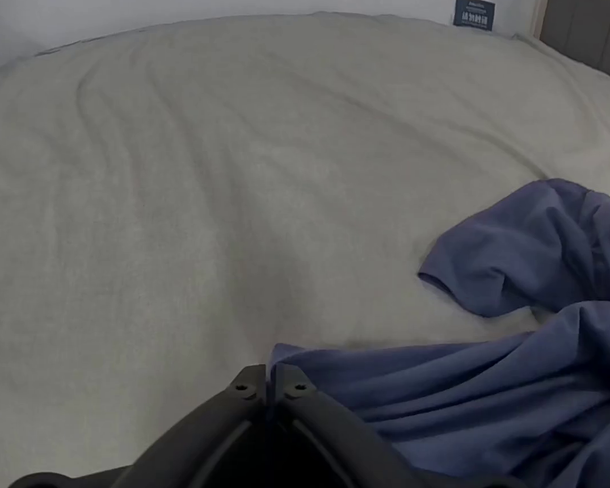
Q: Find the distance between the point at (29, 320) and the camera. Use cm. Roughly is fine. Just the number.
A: 15
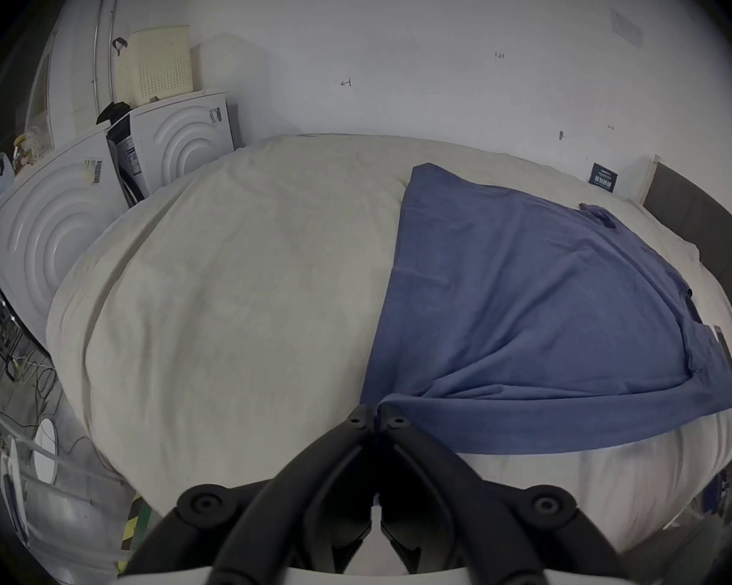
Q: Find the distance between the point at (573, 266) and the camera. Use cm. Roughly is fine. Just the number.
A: 25
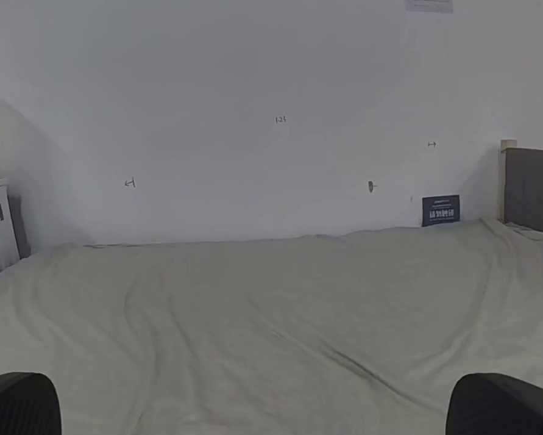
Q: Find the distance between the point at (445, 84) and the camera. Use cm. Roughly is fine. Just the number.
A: 124
